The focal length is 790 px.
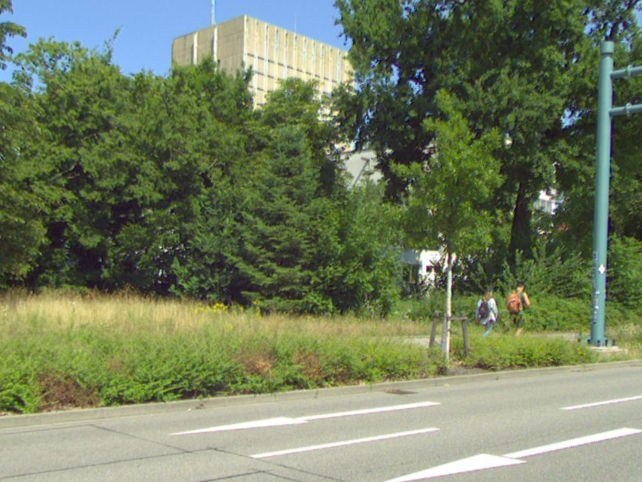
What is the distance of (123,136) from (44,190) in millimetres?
3309

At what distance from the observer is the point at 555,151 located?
32.7m

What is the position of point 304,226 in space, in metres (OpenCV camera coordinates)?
(-0.65, -0.48, 27.93)

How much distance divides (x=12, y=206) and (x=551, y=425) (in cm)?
1518

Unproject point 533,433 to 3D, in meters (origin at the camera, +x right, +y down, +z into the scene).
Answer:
(2.42, 2.15, 9.34)

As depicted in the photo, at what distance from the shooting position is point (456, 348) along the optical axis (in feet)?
57.3

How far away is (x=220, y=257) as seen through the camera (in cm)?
3066

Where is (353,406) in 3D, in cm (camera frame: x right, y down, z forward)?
(45, 228, 1125)

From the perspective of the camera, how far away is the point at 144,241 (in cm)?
2932

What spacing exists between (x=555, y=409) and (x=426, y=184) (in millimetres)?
5926

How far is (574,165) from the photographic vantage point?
31578mm

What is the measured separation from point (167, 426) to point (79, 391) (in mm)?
1574

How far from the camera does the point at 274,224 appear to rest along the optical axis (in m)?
29.0

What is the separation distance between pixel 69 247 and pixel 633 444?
84.8 feet

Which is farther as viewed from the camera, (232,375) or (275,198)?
(275,198)

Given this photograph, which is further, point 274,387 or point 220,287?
point 220,287

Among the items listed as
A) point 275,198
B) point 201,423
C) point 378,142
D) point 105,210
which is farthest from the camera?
point 378,142

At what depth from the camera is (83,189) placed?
2720cm

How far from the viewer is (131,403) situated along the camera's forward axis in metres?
10.1

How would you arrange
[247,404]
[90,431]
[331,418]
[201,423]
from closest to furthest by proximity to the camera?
1. [90,431]
2. [201,423]
3. [331,418]
4. [247,404]

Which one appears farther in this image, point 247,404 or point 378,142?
point 378,142

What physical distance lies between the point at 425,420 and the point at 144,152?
23.3 m

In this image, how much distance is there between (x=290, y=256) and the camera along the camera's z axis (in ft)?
91.2
